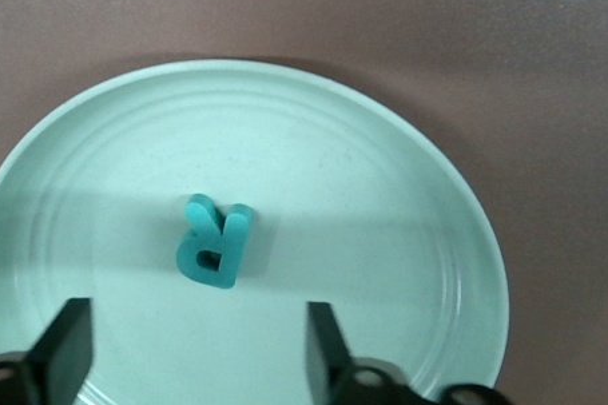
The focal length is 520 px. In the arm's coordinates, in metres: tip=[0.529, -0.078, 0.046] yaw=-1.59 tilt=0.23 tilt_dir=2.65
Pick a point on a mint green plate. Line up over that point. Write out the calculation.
Mint green plate: pixel (370, 227)
Spot straight below the gripper: (215, 275)
Error right in the picture ~ 0.059 m
Error up in the picture ~ 0.018 m
Picture right, in the arm's axes = (cos(yaw), sin(yaw)) = (cos(-1.59), sin(-1.59)) = (-0.019, -1.000)
Picture up, in the arm's axes = (-sin(yaw), cos(yaw)) = (1.000, -0.019)
Move = error right * picture right + error up * picture up = 0.059 * (-0.019, -1.000) + 0.018 * (1.000, -0.019) = (0.017, -0.059) m
Goal = tip + move = (0.529, -0.078) + (0.017, -0.059) = (0.546, -0.137) m
Distance to move = sqrt(0.017**2 + (-0.059)**2) = 0.061 m
Lined up to begin with (within 0.02 m)? 0.061 >= 0.02, so no
